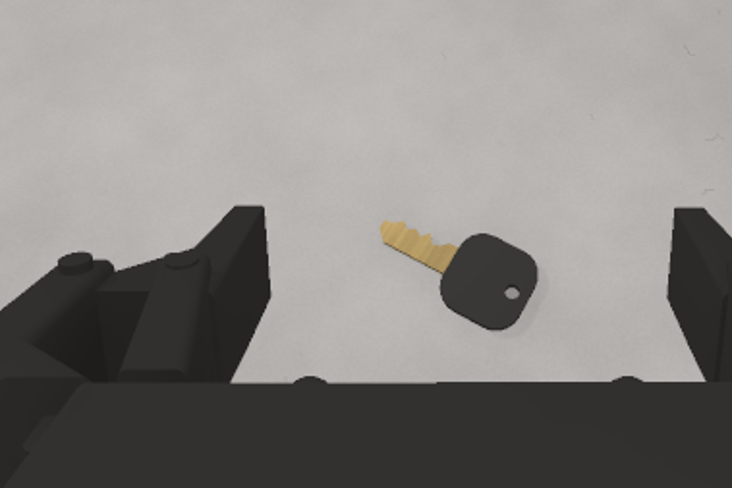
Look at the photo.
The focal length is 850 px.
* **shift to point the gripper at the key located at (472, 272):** Right: 0.000 metres, down: 0.042 metres.
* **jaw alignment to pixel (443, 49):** Left: 0.009 metres, up: 0.008 metres.
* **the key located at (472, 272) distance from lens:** 0.234 metres.
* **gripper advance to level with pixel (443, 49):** 0.131 metres.
